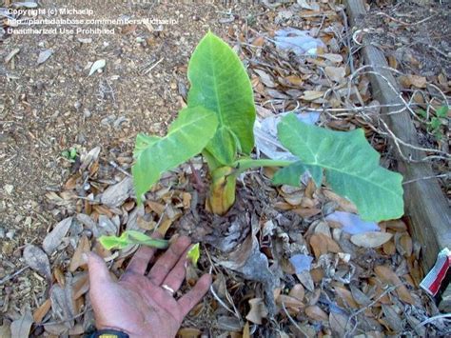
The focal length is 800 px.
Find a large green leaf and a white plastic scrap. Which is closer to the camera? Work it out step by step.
Large green leaf: at (223, 97), depth ≈ 123.2 cm
White plastic scrap: at (270, 135), depth ≈ 154.9 cm
Depths: 123.2 < 154.9
Answer: large green leaf
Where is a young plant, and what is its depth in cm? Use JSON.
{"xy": [235, 143], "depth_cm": 125.4}
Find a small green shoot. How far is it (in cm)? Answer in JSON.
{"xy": [131, 240], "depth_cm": 126.1}
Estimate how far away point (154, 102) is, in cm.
158.5
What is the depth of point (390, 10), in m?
1.853
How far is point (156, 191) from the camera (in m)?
1.471
